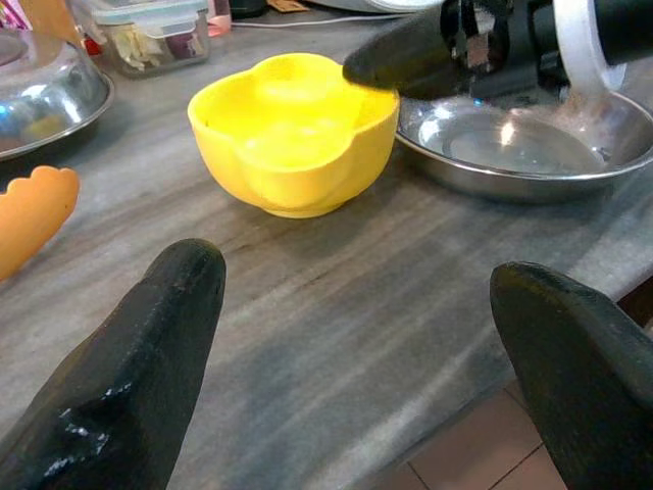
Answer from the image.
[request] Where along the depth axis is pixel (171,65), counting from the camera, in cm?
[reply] Roughly 42.3 cm from the viewpoint.
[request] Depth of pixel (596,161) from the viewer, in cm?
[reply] Close to 25.2 cm.
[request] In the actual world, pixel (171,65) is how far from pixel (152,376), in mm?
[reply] roughly 439 mm
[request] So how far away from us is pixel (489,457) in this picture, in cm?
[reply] Depth: 81.0 cm.
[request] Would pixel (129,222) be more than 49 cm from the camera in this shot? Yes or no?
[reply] no
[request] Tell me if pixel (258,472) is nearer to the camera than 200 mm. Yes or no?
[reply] yes
